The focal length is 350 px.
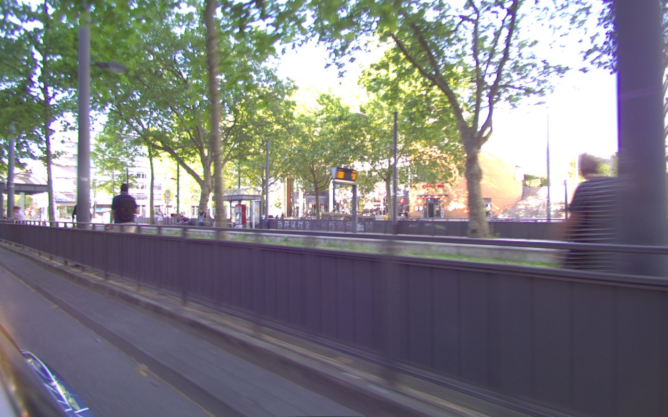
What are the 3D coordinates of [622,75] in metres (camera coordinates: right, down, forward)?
(1.45, -0.63, 1.72)

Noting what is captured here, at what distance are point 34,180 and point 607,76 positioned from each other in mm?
25634

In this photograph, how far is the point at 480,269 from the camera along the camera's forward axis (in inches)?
324

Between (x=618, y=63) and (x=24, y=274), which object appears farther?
(x=24, y=274)

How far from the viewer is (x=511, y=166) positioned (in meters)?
60.6

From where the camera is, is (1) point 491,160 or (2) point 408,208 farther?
(2) point 408,208

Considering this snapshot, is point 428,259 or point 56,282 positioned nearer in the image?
point 56,282

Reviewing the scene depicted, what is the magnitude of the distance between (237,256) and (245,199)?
14366mm

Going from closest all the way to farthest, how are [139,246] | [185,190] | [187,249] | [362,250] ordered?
[139,246], [362,250], [187,249], [185,190]

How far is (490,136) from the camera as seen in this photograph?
15.0 m

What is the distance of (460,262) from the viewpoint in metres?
9.55

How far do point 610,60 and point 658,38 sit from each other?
0.72 feet

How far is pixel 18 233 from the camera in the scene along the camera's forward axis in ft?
39.4

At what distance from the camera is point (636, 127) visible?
1.64 metres

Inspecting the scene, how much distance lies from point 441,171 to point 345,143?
1109 cm

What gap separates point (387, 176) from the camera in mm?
37587

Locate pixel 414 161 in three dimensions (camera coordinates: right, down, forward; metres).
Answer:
(8.97, -4.66, 36.48)

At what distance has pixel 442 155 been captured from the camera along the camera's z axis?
107ft

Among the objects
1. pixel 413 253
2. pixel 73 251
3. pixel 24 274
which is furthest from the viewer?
pixel 413 253

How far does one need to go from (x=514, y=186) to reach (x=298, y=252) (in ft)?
195

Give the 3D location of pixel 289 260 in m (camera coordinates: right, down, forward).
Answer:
(-1.19, 1.58, 10.55)

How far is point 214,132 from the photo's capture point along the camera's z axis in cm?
467

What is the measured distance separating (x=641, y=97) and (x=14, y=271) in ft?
38.8
